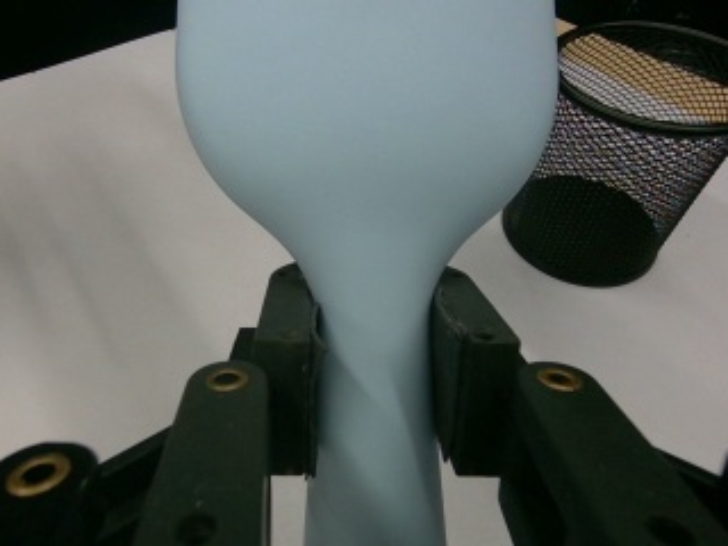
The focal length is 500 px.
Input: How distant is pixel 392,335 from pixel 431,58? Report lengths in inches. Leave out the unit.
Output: 1.6
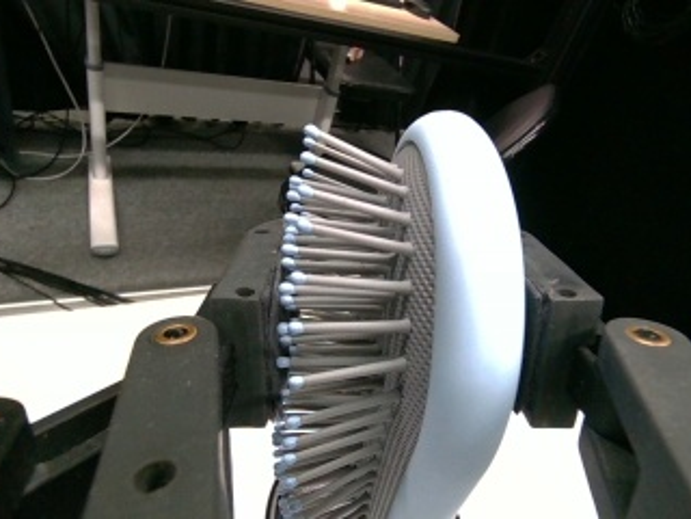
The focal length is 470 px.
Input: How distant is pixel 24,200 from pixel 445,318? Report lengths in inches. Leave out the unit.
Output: 62.0
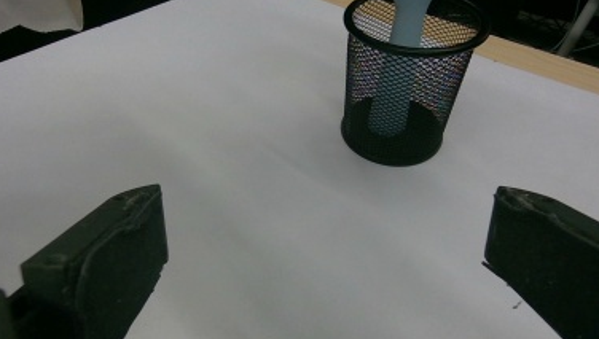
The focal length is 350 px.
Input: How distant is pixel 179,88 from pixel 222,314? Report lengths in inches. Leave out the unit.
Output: 9.1
